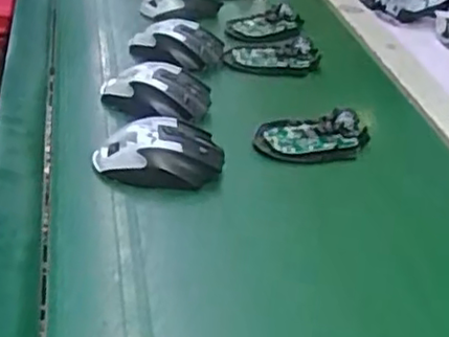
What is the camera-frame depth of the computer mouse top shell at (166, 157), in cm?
63.4
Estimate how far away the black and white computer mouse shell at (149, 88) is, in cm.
72.7
